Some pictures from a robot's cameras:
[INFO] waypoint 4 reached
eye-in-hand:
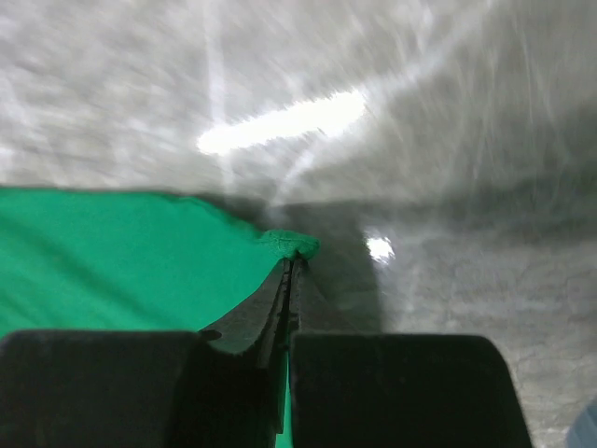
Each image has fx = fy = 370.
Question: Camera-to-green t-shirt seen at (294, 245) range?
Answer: Around 165 millimeters

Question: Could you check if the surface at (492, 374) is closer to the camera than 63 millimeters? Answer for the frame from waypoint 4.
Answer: Yep

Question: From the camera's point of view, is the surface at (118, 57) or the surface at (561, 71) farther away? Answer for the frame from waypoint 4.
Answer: The surface at (118, 57)

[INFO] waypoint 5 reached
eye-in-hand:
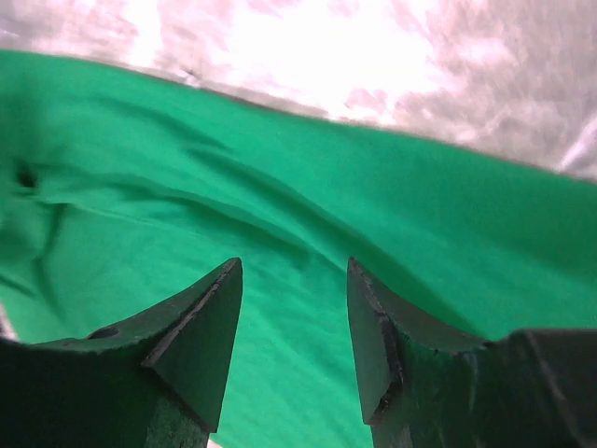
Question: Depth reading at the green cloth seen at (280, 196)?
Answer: Around 216 millimeters

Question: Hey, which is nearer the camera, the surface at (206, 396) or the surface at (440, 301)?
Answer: The surface at (206, 396)

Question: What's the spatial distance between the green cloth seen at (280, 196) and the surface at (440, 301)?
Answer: Around 106 millimeters

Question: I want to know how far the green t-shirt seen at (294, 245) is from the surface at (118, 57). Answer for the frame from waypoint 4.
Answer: Around 142 millimeters

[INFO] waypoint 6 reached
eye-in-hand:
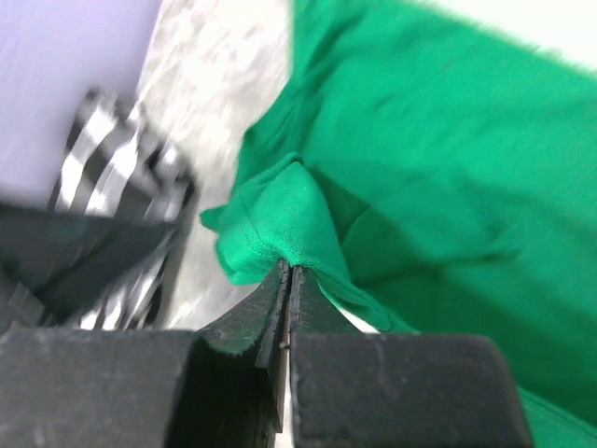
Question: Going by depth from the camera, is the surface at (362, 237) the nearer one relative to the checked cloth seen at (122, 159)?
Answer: Yep

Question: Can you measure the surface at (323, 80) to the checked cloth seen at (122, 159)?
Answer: Around 225 millimeters

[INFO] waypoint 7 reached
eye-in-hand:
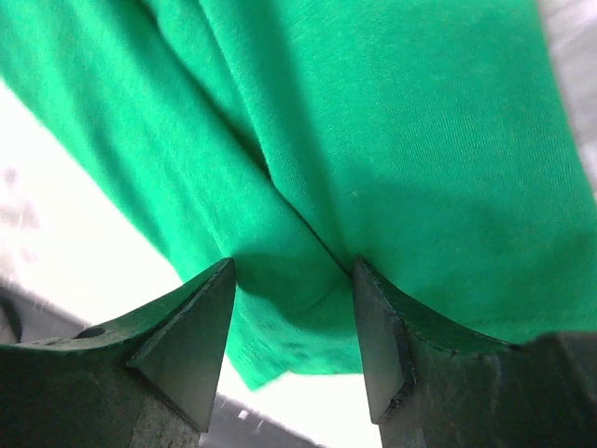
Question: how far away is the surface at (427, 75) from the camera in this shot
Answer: Around 103 millimeters

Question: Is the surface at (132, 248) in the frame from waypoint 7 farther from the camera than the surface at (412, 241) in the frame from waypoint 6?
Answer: Nope

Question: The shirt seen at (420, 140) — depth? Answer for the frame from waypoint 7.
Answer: Around 112 millimeters

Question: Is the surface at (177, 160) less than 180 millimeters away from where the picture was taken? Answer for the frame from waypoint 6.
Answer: Nope

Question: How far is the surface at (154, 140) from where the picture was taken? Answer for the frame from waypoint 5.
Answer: Around 241 millimeters

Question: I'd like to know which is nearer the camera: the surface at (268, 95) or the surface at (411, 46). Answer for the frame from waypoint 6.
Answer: The surface at (411, 46)

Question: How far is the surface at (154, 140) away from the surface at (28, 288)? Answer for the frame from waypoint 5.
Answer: Around 286 millimeters

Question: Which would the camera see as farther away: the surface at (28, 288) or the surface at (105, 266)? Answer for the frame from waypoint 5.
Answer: The surface at (28, 288)

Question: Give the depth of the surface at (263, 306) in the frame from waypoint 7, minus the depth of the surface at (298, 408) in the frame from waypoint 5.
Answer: -115 millimeters

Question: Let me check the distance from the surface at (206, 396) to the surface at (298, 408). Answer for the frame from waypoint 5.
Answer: Around 199 millimeters

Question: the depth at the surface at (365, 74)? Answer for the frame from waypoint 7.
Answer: Around 109 millimeters

